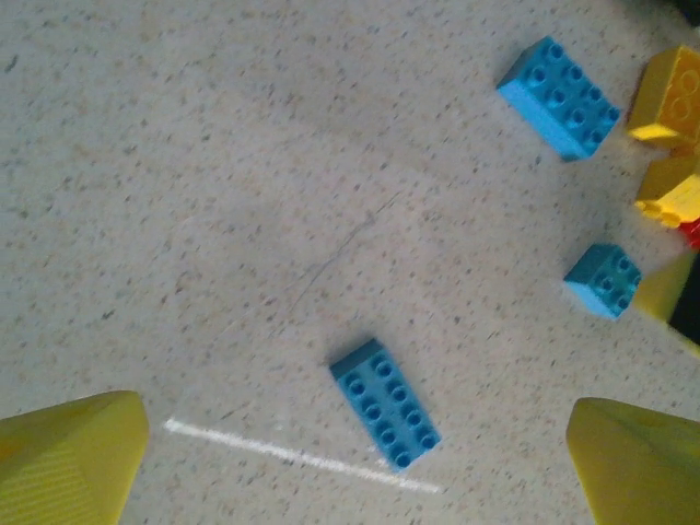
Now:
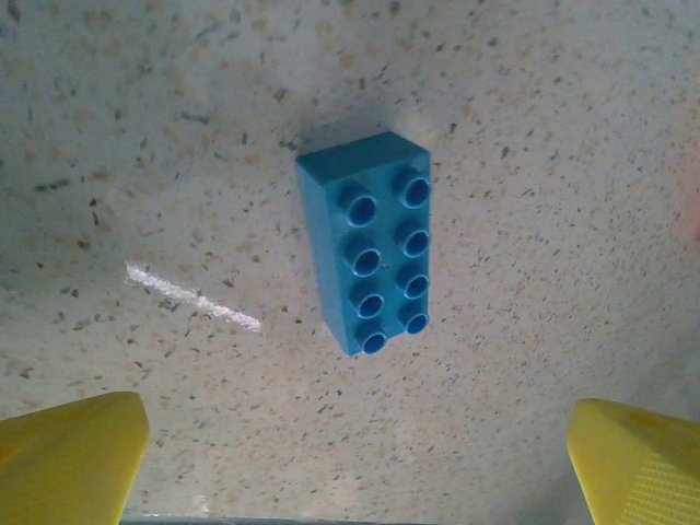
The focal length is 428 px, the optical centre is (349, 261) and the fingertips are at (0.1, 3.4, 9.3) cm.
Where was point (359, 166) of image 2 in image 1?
[356, 363]
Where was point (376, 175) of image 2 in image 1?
[364, 366]
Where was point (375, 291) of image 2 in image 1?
[388, 428]
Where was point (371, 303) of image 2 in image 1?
[389, 435]
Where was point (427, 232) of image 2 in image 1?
[403, 386]
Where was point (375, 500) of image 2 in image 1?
out of view
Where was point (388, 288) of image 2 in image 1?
[399, 425]
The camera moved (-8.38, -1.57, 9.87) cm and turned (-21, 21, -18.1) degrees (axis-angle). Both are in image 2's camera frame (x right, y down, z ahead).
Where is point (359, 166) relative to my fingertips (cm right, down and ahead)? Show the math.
In image 1: (356, 363)
Lens distortion: small
Without the rotation = (356, 363) rotated by (21, -21, 18.1) degrees = (186, 177)
Disparity in x = 186 - 359 = -173 px
Pixels from centre = 186 - 349 = -163 px
Depth = (focal length * move right - pixels from centre * move ahead) / disparity = (428 * (-8.38) - (-163) * 9.87) / (-173) = (-3586.64 - (-1608.81)) / (-173) = -1977.83 / (-173) = 11.4 cm
Right of the camera = (x - centre x) * depth / focal length = (359 - 349) * 11.4 / 428 = 0.3 cm
Down from the camera = (y - centre y) * depth / focal length = (166 - 261) * 11.4 / 428 = -2.5 cm
From the fingertips = (right, down, depth) - fingertips = (0.3, -2.5, 11.4) - (0.1, 3.4, 9.3) = (0.2, -5.9, 2.1) cm
Would the fingertips close on that exact spot? no
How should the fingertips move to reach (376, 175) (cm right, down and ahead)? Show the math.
In image 1: (364, 366)
Lens distortion: small
Without the rotation = (364, 366) rotated by (21, -21, 18.1) degrees = (194, 183)
Disparity in x = 194 - 376 = -182 px
Pixels from centre = 194 - 349 = -155 px
Depth = (focal length * move right - pixels from centre * move ahead) / disparity = (428 * (-8.38) - (-155) * 9.87) / (-182) = (-3586.64 - (-1529.85)) / (-182) = -2056.79 / (-182) = 11.3 cm
Right of the camera = (x - centre x) * depth / focal length = (376 - 349) * 11.3 / 428 = 0.7 cm
Down from the camera = (y - centre y) * depth / focal length = (175 - 261) * 11.3 / 428 = -2.3 cm
From the fingertips = (right, down, depth) - fingertips = (0.7, -2.3, 11.3) - (0.1, 3.4, 9.3) = (0.6, -5.7, 2.0) cm
Would the fingertips close on that exact spot? no
